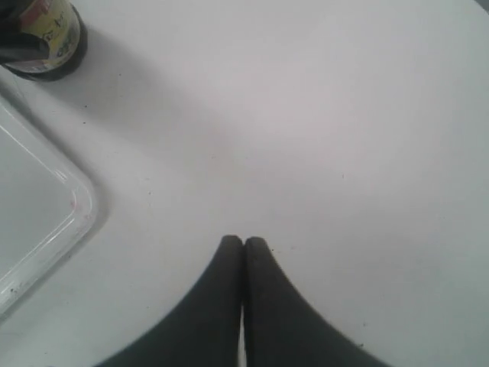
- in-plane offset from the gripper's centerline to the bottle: Left 104 mm; up 68 mm
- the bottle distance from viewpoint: 202 mm
